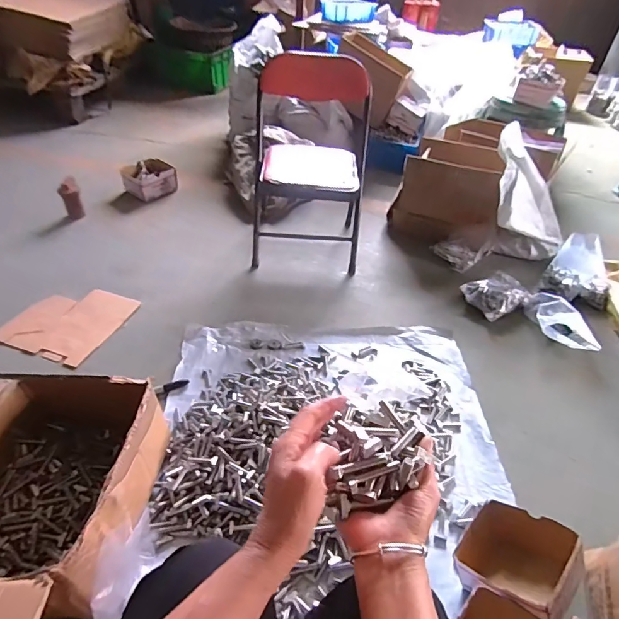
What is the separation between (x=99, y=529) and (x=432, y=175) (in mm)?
1351

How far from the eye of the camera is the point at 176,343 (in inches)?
43.00

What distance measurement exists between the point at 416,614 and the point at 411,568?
1.31 inches

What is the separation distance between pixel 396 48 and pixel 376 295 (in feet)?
5.17

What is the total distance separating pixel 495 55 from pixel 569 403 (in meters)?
1.84

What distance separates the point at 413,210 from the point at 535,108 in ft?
2.47

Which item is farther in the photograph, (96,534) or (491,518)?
(491,518)

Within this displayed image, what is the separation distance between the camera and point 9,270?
4.083 ft

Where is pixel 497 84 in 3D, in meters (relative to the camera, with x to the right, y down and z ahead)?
(0.838, -0.998, 1.958)

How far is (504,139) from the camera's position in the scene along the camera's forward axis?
1288 millimetres

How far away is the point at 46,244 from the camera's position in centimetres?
139.4

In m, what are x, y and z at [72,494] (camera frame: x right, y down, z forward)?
(-0.392, 0.307, 0.697)

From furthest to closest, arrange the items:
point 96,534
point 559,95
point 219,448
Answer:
point 559,95, point 219,448, point 96,534

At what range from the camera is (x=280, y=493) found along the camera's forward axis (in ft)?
1.01

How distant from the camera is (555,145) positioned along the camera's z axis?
163.3 cm

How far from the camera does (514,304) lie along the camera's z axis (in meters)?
1.24

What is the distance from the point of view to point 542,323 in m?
1.12

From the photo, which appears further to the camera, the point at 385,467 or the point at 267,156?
the point at 267,156

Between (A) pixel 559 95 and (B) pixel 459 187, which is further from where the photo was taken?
(A) pixel 559 95

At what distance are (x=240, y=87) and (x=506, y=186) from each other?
4.180 feet

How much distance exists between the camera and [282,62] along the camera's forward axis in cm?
126.9

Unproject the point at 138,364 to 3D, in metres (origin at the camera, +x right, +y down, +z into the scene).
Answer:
(-0.413, 0.135, 1.041)

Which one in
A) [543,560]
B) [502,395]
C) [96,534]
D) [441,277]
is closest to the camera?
[96,534]
